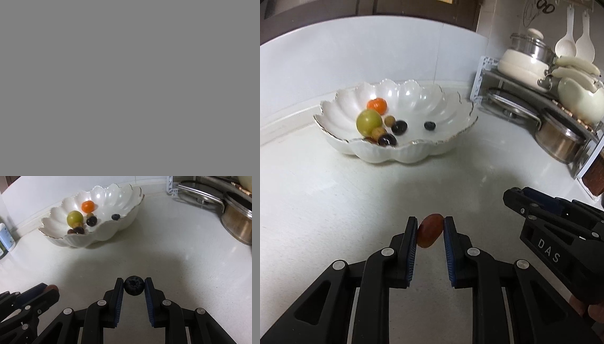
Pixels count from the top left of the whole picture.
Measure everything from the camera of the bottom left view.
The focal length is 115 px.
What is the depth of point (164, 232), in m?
0.254
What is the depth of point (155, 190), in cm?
42.6
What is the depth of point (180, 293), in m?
0.156
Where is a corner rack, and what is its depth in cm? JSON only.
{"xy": [213, 179], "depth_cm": 19.7}
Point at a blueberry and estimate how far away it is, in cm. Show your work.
Pixel: (134, 287)
Edge pixels: (134, 275), (134, 296)
Span in pixels = 296 − 275 = 21 px
Actual span ≈ 2.2 cm
Distance = focal length × actual span / span in pixels = 115 × 2.2 / 21 = 12.0 cm
